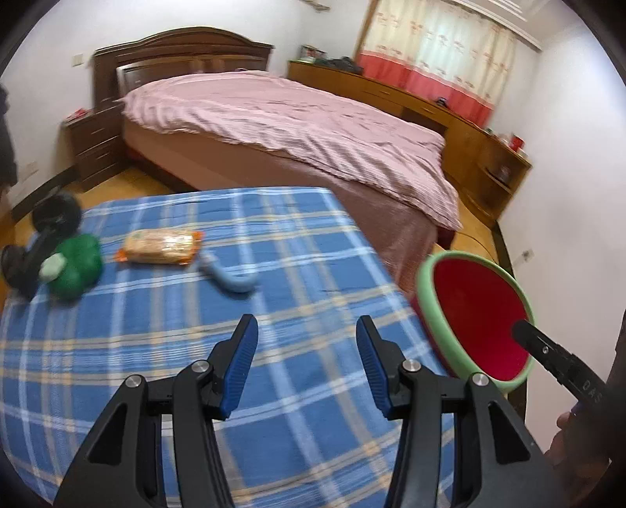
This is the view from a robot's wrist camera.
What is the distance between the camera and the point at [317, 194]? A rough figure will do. 0.41 meters
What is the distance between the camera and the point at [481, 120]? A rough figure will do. 2.07 meters
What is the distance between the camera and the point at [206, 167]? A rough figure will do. 0.93 meters
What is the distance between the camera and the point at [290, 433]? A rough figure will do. 0.16 meters
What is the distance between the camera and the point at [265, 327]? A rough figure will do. 0.22 meters
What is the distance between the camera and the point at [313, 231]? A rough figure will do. 0.33 meters
